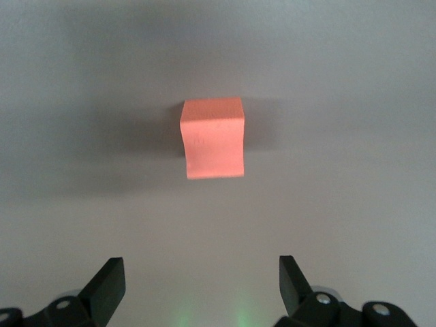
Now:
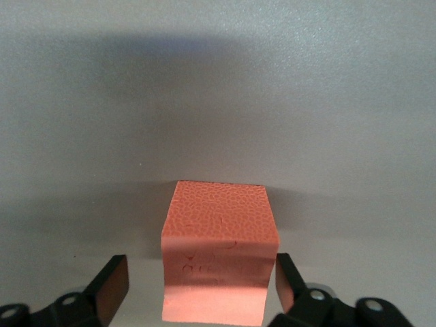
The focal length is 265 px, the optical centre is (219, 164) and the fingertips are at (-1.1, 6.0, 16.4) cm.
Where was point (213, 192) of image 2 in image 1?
[207, 103]
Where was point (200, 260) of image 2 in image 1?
[202, 135]
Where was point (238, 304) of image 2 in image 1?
[228, 161]
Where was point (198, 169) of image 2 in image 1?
[197, 91]
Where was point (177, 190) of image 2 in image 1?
[185, 104]
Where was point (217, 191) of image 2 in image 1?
[210, 102]
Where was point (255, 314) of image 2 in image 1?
[239, 166]
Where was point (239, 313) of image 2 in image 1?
[229, 166]
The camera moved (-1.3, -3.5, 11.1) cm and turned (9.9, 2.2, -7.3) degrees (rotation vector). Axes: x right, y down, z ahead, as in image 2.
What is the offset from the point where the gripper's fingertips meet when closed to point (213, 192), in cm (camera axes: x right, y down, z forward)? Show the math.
Same point in image 1: (207, 103)
Lens distortion: small
Corrected for the turn = (207, 103) rotated by (-9.9, -2.2, 7.3) degrees = (202, 148)
Shift in y = 148 - 192 = -44 px
Pixels from centre = 148 - 164 = -16 px
Depth = (focal length * move down - pixels from centre * move ahead) / shift = (265 * (-3.5) - (-16) * 11.1) / (-44) = (-927.5 - (-177.6)) / (-44) = -749.9 / (-44) = 17.0 cm
Right of the camera = (x - centre x) * depth / focal length = (213 - 219) * 17.0 / 265 = -0.4 cm
Down from the camera = (y - centre y) * depth / focal length = (192 - 164) * 17.0 / 265 = 1.8 cm
From the fingertips = (right, down, depth) - fingertips = (-0.4, 1.8, 17.0) - (-1.1, 6.0, 16.4) = (0.7, -4.2, 0.6) cm
Between the fingers? no
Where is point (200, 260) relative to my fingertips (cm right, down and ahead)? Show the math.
Same point in image 1: (202, 135)
Lens distortion: small
Corrected for the turn = (202, 135) rotated by (-9.9, -2.2, 7.3) degrees = (193, 178)
Shift in y = 178 - 260 = -82 px
Pixels from centre = 178 - 164 = 14 px
Depth = (focal length * move down - pixels from centre * move ahead) / shift = (265 * (-3.5) - 14 * 11.1) / (-82) = (-927.5 - 155.4) / (-82) = -1082.9 / (-82) = 13.2 cm
Right of the camera = (x - centre x) * depth / focal length = (200 - 219) * 13.2 / 265 = -0.9 cm
Down from the camera = (y - centre y) * depth / focal length = (260 - 164) * 13.2 / 265 = 4.8 cm
From the fingertips = (right, down, depth) - fingertips = (-0.9, 4.8, 13.2) - (-1.1, 6.0, 16.4) = (0.2, -1.2, -3.2) cm
Between the fingers? maybe
